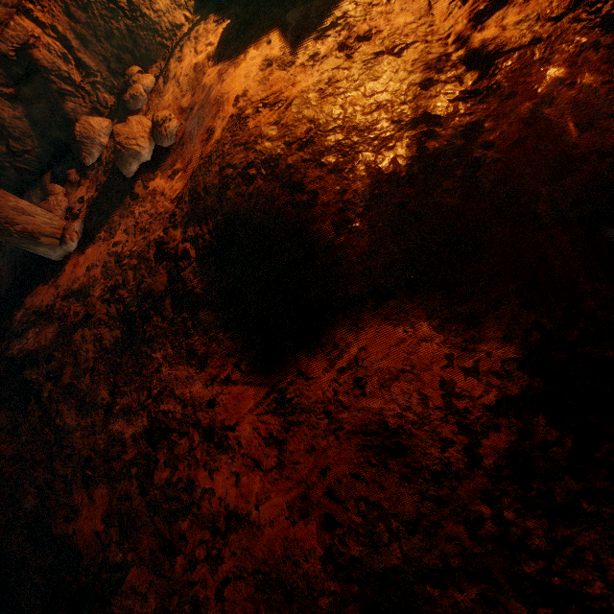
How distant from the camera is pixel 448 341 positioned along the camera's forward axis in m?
1.04

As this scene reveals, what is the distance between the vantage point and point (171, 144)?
2.29 m

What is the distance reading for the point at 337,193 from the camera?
1.30 m

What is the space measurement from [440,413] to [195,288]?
4.45ft

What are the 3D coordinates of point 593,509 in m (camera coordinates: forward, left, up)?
(0.82, -0.76, -0.54)

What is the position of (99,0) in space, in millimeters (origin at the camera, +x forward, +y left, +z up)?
(2303, 1558, 2299)

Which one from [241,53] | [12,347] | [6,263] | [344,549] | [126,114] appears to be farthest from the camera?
[6,263]

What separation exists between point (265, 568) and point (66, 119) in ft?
12.1

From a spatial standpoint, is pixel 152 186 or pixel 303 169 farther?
pixel 152 186

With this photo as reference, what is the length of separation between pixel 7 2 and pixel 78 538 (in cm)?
313

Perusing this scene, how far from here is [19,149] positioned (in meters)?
2.75

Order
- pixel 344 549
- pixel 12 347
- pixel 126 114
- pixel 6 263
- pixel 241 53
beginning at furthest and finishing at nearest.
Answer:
pixel 6 263 → pixel 126 114 → pixel 12 347 → pixel 241 53 → pixel 344 549

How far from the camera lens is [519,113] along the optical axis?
1075 millimetres

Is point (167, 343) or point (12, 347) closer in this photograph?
point (167, 343)

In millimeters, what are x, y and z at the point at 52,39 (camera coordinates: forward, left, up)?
(2406, 1996, 2094)

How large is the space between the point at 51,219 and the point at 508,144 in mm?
3058

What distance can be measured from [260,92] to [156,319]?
4.67 feet

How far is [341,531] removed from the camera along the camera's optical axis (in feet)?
3.57

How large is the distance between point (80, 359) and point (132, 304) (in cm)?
52

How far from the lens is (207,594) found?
3.99 feet

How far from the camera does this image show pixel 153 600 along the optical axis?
1.25m

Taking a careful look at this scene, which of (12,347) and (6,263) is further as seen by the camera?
(6,263)

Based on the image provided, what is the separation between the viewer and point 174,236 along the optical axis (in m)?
1.98
